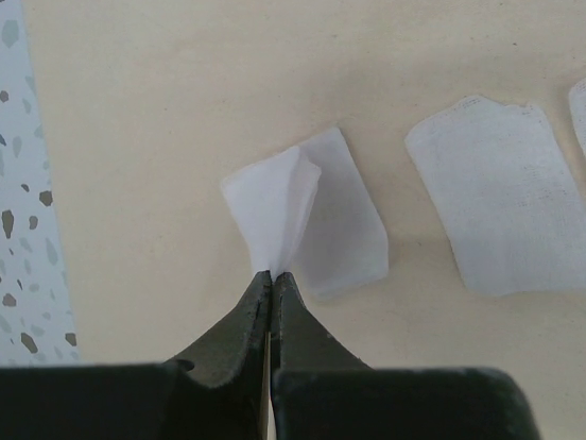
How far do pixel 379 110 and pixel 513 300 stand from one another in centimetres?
9.0

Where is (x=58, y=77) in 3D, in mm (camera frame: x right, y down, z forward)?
(-139, -85, 244)

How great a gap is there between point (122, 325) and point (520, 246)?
24.0 cm

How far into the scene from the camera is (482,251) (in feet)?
0.513

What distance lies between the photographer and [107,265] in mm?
266

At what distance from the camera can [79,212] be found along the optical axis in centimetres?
26.6

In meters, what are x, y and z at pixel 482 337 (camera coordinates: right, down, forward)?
(0.077, 0.048, 0.167)

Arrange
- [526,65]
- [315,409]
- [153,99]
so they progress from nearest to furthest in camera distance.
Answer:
1. [315,409]
2. [526,65]
3. [153,99]

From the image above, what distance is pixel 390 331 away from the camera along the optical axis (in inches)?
7.30

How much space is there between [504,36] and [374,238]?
0.089m

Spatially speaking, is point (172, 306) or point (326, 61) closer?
point (326, 61)

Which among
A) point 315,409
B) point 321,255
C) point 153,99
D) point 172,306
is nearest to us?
point 315,409

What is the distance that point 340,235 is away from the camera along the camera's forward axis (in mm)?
184

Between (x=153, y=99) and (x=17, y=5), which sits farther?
(x=17, y=5)

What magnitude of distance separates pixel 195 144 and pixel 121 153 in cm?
5.5

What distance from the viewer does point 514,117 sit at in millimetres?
141

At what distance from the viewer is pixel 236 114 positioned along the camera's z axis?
19.4cm

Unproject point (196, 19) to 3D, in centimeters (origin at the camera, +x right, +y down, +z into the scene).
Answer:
(-4.5, -9.3, 19.1)

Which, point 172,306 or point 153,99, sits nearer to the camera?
point 153,99

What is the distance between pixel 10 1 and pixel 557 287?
0.330m

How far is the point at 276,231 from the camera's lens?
0.161 metres

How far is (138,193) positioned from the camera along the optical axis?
9.35 inches
